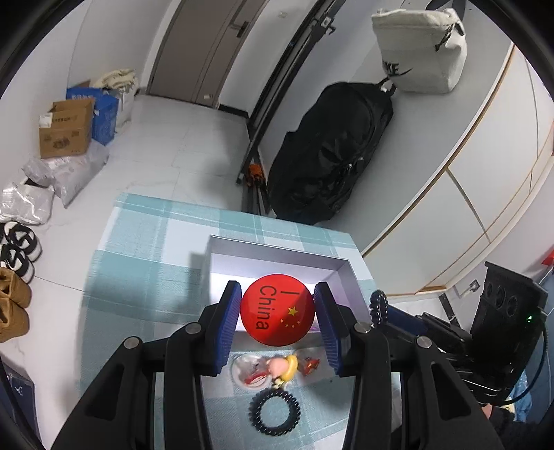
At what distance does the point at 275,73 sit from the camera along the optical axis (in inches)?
62.40

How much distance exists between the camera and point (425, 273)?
0.815 m

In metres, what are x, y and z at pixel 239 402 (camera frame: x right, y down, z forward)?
(-0.035, 0.156, 0.153)

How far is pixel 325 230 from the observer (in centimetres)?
42.1

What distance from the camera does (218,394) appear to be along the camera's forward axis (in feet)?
0.497

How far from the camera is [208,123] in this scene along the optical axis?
163.4 cm

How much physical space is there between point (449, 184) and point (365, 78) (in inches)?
17.90

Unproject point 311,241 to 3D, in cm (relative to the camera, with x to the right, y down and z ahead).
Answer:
(6.3, 1.0, 37.6)

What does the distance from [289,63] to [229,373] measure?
2.093 m

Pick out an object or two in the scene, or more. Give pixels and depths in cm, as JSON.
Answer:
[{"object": "red badge", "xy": [277, 309], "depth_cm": 10.9}, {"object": "box", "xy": [277, 258], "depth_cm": 24.5}]

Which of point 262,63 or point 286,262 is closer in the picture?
point 286,262

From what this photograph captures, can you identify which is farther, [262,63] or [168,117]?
[262,63]

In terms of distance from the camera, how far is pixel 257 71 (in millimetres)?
1763

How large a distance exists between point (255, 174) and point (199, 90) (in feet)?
5.130

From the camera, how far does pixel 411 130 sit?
1.287 ft

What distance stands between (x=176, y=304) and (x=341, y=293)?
8.04 inches

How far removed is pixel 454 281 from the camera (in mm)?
1269
